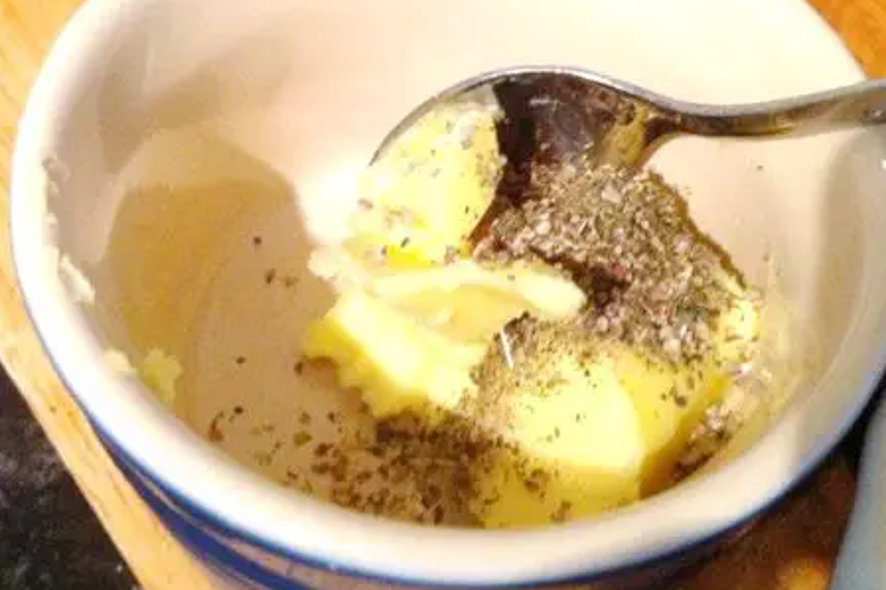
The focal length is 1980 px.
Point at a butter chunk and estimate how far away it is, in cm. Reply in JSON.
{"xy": [590, 433], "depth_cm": 27.1}
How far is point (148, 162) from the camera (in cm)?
28.2
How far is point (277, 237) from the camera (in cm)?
31.2
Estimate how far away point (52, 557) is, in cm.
31.8
